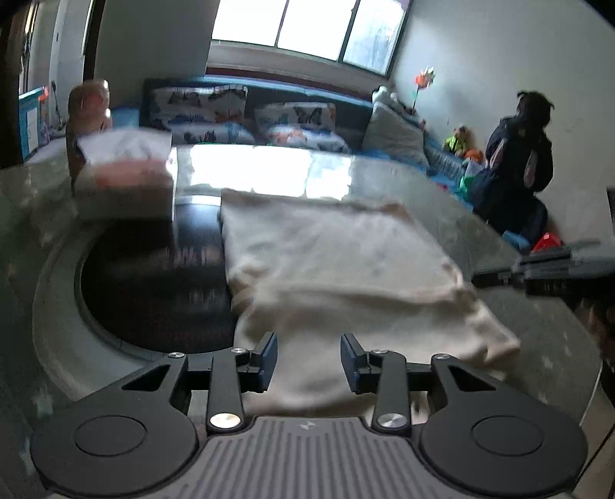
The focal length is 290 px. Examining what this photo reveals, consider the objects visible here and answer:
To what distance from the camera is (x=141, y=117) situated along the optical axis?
1.283m

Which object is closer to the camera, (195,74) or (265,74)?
(195,74)

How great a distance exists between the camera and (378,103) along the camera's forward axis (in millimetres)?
2046

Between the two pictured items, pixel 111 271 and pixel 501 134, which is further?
pixel 501 134

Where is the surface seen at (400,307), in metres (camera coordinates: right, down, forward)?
(0.082, 0.034, 0.249)

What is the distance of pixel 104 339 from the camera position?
0.566 feet

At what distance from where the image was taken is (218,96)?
4.652 feet

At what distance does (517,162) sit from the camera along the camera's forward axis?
3.375ft

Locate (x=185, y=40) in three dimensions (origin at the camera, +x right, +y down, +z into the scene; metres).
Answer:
(-0.789, -1.458, 1.240)

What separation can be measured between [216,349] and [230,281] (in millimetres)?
65

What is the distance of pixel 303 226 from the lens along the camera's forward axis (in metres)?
0.341

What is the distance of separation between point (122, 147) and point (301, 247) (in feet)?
0.792

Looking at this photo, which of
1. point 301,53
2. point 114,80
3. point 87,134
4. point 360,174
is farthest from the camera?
point 301,53

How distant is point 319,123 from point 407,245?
1747 mm

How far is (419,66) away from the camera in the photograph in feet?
7.293

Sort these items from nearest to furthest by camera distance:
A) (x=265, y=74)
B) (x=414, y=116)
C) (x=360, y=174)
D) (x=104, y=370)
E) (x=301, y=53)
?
(x=104, y=370), (x=360, y=174), (x=265, y=74), (x=301, y=53), (x=414, y=116)

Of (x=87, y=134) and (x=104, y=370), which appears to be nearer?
(x=104, y=370)

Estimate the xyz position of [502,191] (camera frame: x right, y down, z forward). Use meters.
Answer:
(0.938, -0.383, 1.128)

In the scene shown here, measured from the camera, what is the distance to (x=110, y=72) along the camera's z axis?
112.3 cm

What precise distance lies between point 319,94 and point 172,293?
205.9 centimetres

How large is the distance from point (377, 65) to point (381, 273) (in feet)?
10.642

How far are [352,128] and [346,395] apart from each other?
222.6 centimetres

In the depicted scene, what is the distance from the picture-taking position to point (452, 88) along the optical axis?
6.530ft
